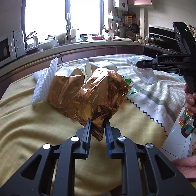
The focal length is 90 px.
What distance separates the yellow quilted cloth near (x=21, y=128) from the camera (inches)? Just the number. 4.9
Give me the difference in range between point (x=66, y=53) and the copper foil wrapper near (x=65, y=93), the first being farther. Measure in inches. Just the number. 17.3
Using depth, how far is the yellow quilted cloth near (x=21, y=128) from the copper foil wrapper near (x=65, y=93) (inches)? Just the number. 4.7
camera to point (x=117, y=66) distance pls
Measure in inches. Just the number. 15.4
Need the farther of point (x=85, y=116) and point (x=88, y=146) from the camera. point (x=85, y=116)
If I drew a straight line from point (x=66, y=53) to point (x=150, y=40), how long would it be (inches)? Just the number. 62.3
How far does point (x=150, y=40) lie from the point of view of this shot (inches)? Just the number. 50.7
